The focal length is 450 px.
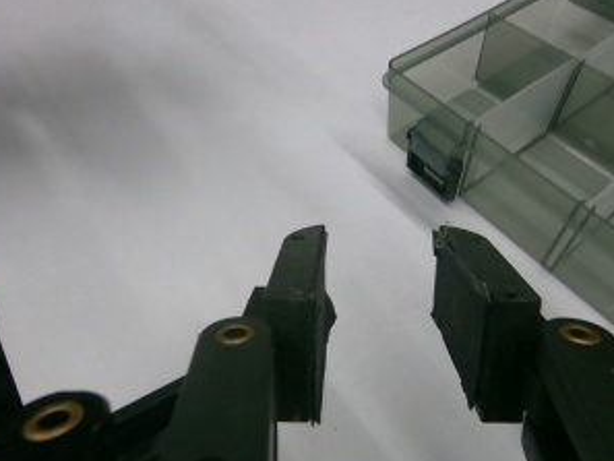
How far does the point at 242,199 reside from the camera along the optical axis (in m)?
0.20

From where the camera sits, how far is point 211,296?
0.18 m

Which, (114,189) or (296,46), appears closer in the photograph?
(114,189)

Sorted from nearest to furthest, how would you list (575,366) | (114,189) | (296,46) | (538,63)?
1. (575,366)
2. (538,63)
3. (114,189)
4. (296,46)

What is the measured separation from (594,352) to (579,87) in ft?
0.54

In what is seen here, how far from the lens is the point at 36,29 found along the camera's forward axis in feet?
0.99

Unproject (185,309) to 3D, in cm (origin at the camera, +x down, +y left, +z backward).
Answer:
(3.0, 4.6, -17.6)

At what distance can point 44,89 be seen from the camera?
0.868 feet

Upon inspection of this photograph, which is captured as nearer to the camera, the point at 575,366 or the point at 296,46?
the point at 575,366

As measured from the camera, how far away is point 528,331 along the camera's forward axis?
0.222ft

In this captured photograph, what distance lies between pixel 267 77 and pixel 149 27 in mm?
96

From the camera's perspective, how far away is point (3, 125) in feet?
0.82

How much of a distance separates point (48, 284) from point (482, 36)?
221 millimetres

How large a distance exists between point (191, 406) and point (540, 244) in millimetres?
149

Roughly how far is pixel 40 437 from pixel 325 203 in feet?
0.49

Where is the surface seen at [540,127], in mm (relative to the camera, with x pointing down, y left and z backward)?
(-48, -108, -200)

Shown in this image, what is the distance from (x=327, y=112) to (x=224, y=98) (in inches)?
2.28

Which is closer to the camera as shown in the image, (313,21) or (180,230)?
(180,230)

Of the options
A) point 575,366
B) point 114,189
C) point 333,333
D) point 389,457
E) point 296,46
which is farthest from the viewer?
point 296,46

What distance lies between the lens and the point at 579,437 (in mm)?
50

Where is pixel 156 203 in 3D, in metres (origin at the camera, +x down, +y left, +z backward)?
(-0.012, 0.067, -0.208)

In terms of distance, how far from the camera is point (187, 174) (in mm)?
217

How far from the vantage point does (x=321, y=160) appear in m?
0.21
